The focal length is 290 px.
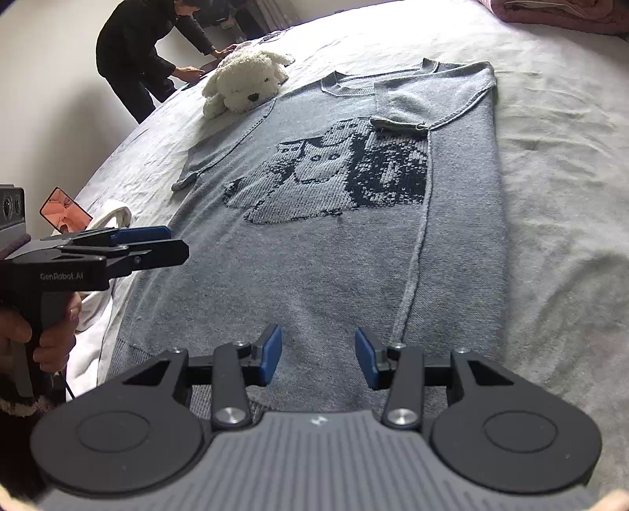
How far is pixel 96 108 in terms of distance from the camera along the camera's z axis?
128.4 centimetres

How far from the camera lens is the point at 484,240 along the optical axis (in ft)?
0.576

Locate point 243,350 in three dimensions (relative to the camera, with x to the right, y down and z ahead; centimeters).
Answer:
(-2.6, 3.2, 9.7)

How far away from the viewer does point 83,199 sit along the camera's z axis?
838mm

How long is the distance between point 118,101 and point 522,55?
2.134m

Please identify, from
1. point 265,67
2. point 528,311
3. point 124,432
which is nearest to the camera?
point 124,432

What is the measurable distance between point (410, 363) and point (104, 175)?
1191mm

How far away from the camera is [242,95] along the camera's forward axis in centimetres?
51.2

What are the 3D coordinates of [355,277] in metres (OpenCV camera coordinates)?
(0.028, 0.012, 0.211)

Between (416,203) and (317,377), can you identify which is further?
(416,203)

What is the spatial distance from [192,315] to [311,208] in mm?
154

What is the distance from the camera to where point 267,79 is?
51.3cm

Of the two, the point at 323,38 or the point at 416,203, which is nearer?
the point at 416,203

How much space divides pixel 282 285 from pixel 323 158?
16.1cm

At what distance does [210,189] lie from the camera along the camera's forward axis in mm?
374

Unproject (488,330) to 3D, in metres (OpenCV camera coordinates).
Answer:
(0.097, 0.040, 0.142)

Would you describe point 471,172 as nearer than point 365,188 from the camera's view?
Yes

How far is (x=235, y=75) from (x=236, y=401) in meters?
0.594

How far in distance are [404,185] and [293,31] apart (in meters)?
1.376

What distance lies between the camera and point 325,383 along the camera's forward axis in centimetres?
17.7

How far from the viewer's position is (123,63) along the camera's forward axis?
1.060m

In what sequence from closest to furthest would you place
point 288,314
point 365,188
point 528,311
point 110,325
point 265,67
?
point 528,311
point 288,314
point 365,188
point 110,325
point 265,67

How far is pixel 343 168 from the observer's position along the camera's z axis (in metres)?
0.289
